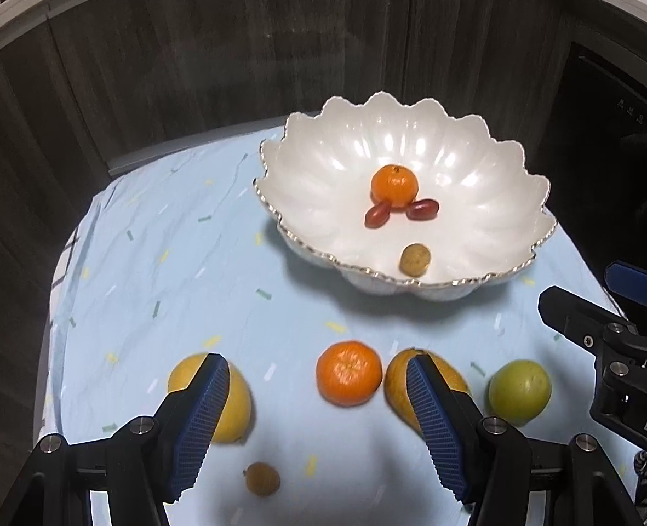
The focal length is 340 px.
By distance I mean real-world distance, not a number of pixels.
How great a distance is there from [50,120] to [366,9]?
0.574 meters

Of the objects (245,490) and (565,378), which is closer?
(245,490)

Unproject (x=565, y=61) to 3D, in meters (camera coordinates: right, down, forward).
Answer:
(0.543, -0.456, 0.507)

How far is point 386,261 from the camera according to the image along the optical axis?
294 mm

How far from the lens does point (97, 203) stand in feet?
1.184

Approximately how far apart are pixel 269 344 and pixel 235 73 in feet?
1.481

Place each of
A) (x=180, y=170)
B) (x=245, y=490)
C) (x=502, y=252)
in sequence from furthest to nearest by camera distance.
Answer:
(x=180, y=170), (x=502, y=252), (x=245, y=490)

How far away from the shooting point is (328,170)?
0.364m

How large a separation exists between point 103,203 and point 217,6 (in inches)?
13.09

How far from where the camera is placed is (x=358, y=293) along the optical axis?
0.282 metres

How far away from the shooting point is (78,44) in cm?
33.5

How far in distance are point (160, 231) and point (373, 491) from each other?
313 mm

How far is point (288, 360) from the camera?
0.806 feet

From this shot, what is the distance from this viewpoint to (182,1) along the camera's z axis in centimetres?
35.5

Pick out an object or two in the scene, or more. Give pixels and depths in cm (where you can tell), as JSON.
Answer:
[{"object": "white scalloped bowl", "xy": [486, 164], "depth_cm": 34.1}, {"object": "green fruit", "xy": [520, 392], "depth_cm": 18.6}, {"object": "mango", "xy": [398, 383], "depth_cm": 20.3}, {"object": "small brown longan", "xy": [414, 260], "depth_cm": 27.0}, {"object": "tangerine", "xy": [394, 184], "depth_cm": 31.3}, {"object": "lemon", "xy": [234, 400]}]

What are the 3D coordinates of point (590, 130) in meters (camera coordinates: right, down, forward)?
(0.585, -0.294, 0.521)

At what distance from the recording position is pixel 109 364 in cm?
23.3

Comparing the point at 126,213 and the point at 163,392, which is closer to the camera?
the point at 163,392
